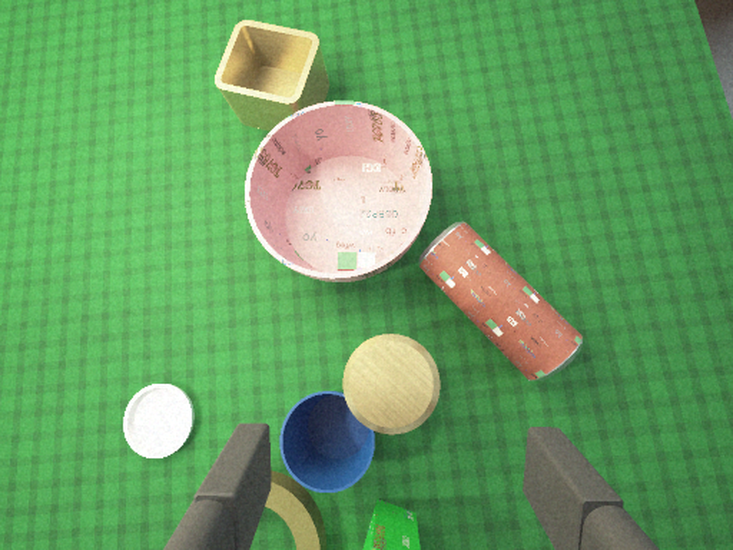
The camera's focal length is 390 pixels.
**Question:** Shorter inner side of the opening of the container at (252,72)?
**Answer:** about 6.0 cm

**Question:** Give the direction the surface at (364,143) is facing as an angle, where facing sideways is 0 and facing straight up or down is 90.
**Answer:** about 14°

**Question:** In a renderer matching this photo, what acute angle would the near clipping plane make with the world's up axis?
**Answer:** about 78°

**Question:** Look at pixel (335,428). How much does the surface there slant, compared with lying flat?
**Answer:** about 0°

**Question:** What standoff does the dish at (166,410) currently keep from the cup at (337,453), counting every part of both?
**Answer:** about 9.7 cm

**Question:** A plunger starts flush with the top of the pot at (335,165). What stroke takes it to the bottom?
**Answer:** about 6.4 cm

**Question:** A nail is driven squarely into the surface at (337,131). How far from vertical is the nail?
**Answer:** about 80°

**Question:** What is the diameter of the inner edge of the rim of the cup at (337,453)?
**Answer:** about 6.4 cm

